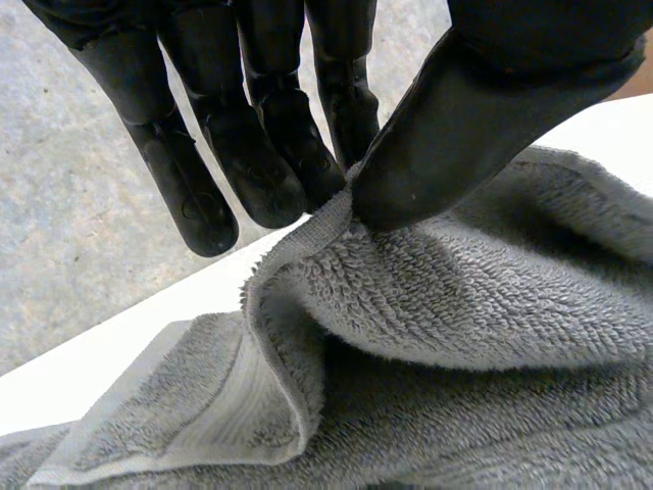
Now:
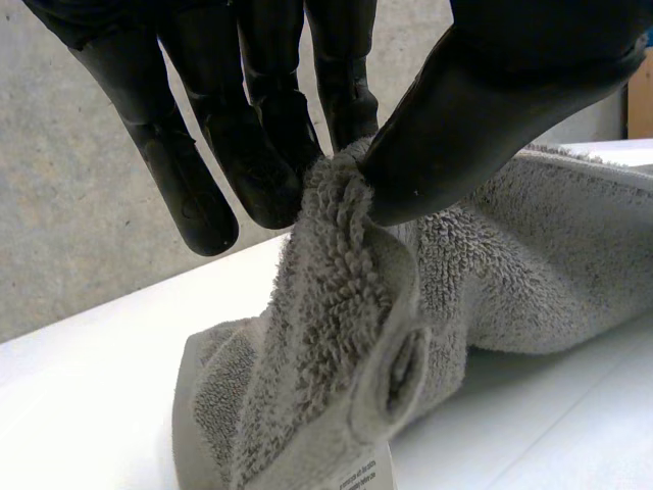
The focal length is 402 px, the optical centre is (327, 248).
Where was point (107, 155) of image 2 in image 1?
[45, 194]
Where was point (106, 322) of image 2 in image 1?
[63, 363]
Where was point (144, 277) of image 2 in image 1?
[102, 310]
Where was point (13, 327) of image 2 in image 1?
out of view
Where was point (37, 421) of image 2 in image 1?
out of view
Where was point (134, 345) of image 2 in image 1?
[87, 385]
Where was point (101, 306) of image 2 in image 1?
[60, 347]
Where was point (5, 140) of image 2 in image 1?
out of view
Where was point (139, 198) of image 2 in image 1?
[85, 232]
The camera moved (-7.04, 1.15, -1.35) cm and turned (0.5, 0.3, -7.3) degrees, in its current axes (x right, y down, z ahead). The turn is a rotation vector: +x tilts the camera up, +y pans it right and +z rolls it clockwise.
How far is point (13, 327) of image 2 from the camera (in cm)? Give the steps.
In image 1: out of view, so can't triangulate
Depth by eye ≈ 52.9 cm
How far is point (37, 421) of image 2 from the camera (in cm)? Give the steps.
In image 1: out of view, so can't triangulate
Depth by eye ≈ 38.1 cm
